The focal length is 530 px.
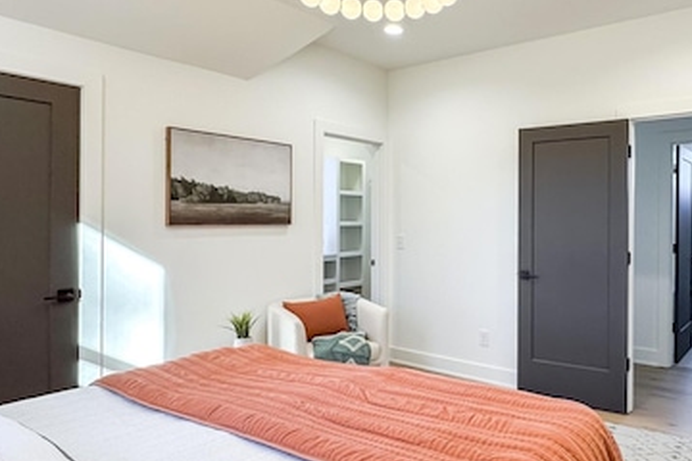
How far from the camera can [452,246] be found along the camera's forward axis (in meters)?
4.38

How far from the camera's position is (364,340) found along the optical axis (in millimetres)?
3740

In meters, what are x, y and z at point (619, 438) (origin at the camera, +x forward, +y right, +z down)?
(2.95, 1.65, 1.26)

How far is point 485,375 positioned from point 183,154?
277 cm

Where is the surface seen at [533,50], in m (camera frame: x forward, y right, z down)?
(3.84, 1.45, -1.38)

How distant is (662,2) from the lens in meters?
2.99

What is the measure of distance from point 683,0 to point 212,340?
3750mm

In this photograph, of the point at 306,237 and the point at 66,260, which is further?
the point at 306,237

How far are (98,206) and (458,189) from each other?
8.28ft

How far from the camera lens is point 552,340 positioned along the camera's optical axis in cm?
369

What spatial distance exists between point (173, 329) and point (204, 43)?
5.88 ft

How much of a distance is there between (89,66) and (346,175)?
95.7 inches

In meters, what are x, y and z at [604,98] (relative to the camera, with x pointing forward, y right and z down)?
(3.45, 1.83, -0.93)

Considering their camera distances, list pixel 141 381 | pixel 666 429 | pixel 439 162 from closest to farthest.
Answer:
pixel 141 381
pixel 666 429
pixel 439 162

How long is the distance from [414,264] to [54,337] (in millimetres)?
2617

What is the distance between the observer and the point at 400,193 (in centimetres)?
477

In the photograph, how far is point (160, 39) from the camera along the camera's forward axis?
3.38m

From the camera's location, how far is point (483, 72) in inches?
163

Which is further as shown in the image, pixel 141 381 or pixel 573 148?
pixel 573 148

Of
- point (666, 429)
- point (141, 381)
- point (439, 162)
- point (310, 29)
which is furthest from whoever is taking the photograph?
point (439, 162)

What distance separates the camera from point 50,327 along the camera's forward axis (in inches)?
126

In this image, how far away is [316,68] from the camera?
431 centimetres

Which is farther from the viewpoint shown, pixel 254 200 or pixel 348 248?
pixel 348 248
